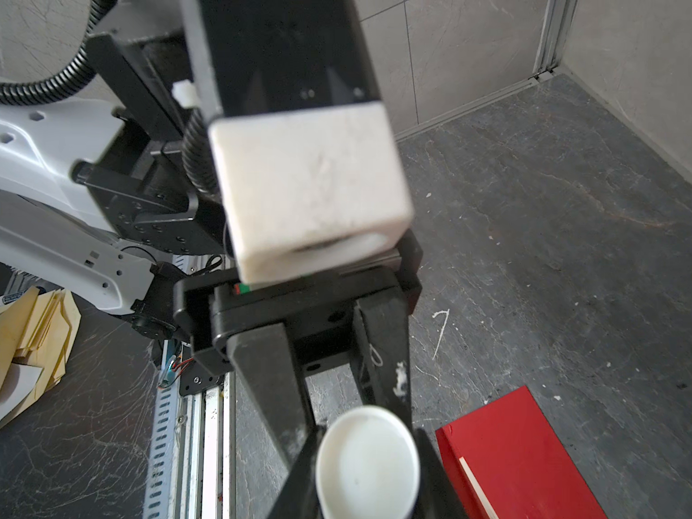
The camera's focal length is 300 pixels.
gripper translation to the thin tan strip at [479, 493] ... 4.7in to the right, then 10.1in down, then 4.9in forward
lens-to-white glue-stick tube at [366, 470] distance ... 2.7in
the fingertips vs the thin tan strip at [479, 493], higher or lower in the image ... higher
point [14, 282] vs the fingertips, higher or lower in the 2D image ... higher
